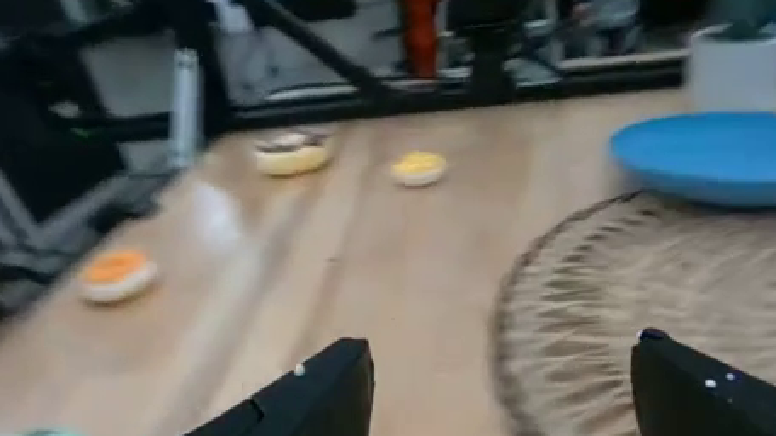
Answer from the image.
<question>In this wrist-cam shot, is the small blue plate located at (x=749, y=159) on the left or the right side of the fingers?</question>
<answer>right</answer>
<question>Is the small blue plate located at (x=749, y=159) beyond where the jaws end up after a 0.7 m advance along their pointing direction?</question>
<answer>nope</answer>
